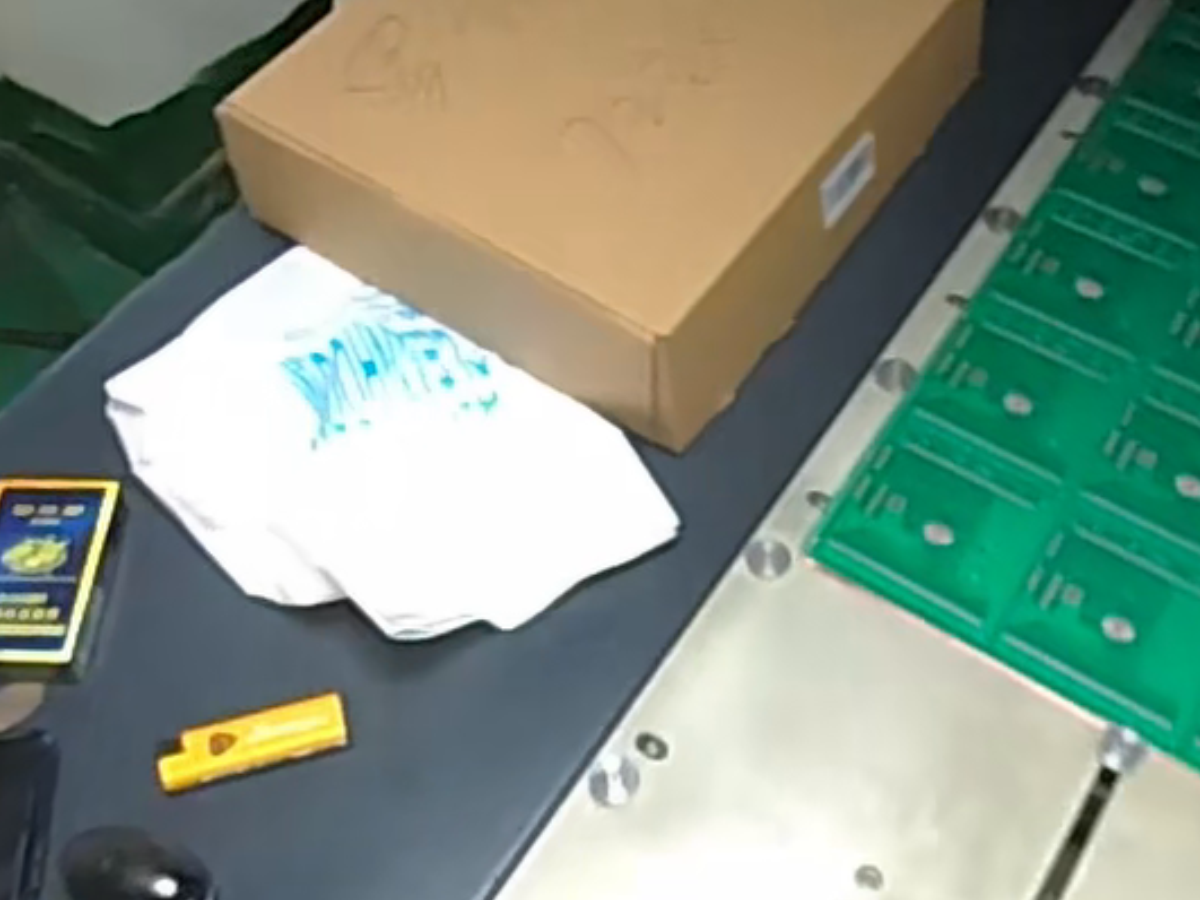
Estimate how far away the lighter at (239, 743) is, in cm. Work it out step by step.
Endpoints: (155, 768), (347, 716)
True span ~ 8.2 cm
Span in the image = sqrt((347 - 155)**2 + (768 - 716)**2) = 199 px
Focal length ~ 1450 px
Distance from the camera = focal length * true span / span in the image = 1450 * 8.2 / 199 = 59.7 cm
